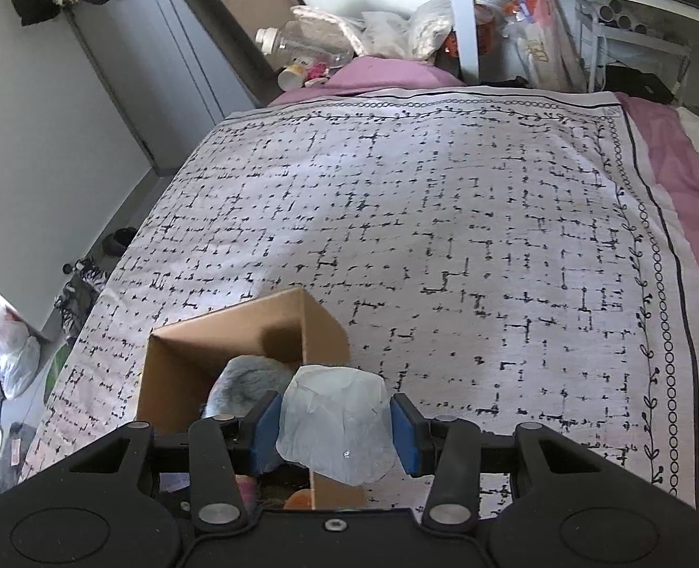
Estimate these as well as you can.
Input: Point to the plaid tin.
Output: Not in frame
